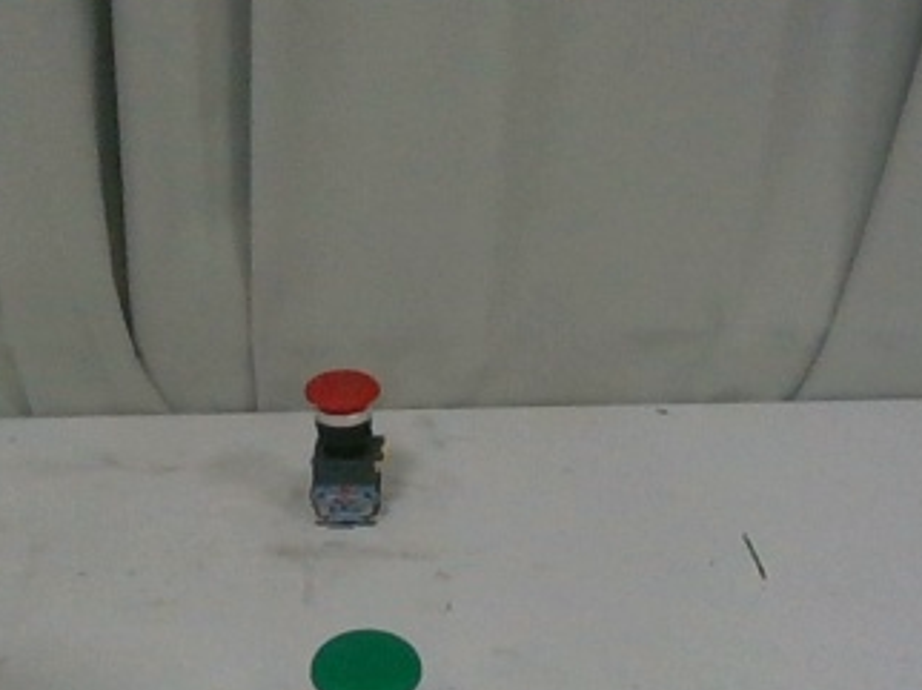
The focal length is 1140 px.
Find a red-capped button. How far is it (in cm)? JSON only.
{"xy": [336, 390], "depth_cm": 58.1}
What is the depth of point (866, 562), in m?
0.566
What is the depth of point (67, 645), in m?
0.533
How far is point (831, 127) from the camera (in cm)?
59.6
